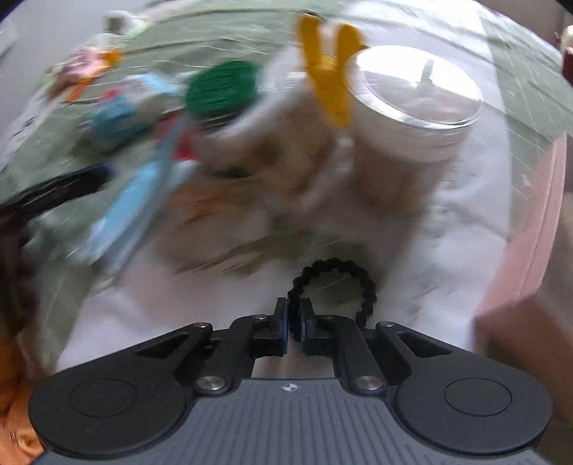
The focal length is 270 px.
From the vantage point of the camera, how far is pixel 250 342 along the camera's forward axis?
0.083 metres

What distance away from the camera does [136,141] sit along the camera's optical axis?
258 mm

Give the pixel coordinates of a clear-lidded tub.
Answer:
(415, 96)

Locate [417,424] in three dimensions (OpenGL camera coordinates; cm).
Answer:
(2.5, -3.6, -4.0)

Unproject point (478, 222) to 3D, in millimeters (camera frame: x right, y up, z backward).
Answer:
(152, 16, -178)

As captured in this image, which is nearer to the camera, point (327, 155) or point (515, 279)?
point (515, 279)

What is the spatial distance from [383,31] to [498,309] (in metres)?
0.439

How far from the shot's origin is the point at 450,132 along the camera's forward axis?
4.20 inches

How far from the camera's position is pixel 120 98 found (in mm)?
239

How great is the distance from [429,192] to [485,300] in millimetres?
86

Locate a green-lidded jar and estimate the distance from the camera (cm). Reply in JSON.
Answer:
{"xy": [221, 89], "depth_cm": 16.1}

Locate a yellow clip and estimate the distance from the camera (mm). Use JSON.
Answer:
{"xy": [331, 79], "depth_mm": 204}

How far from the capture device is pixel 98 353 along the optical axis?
16.4 centimetres

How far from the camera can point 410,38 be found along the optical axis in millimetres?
307

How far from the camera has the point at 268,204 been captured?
0.203 m

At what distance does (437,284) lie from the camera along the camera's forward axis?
162mm

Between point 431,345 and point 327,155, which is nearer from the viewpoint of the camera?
point 431,345

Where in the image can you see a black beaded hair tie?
[335,278]

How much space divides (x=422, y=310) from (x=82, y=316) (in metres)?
0.274

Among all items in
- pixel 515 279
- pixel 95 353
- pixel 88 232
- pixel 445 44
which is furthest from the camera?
pixel 445 44

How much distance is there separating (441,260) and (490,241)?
0.053 m
